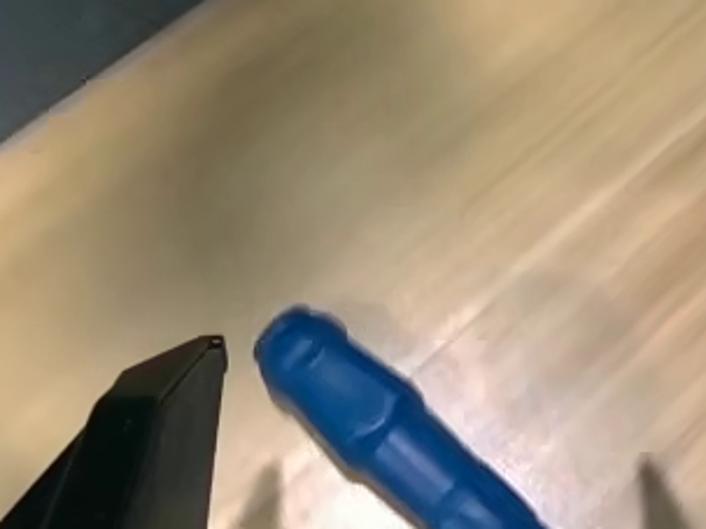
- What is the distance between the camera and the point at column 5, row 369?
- 0.197 m.
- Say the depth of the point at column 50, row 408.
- 0.193 m.
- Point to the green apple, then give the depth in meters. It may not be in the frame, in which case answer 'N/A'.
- N/A
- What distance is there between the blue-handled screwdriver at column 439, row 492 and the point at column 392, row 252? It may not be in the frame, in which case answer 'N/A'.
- 0.057 m.
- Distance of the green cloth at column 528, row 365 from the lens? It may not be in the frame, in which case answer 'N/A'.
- N/A
